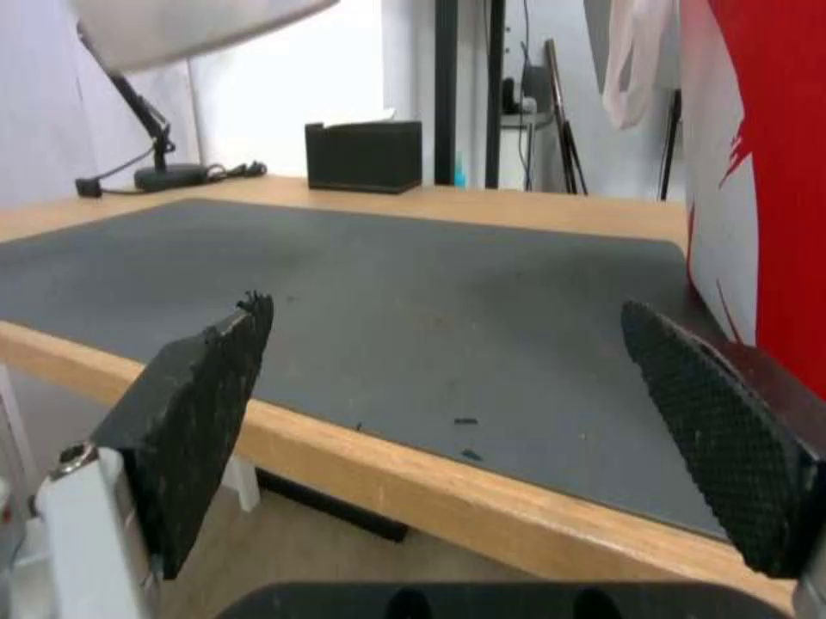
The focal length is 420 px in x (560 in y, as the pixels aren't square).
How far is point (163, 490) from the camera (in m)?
0.078
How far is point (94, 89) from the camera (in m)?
1.109
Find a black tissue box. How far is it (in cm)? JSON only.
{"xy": [366, 156], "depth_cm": 77.7}
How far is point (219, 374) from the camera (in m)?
0.100
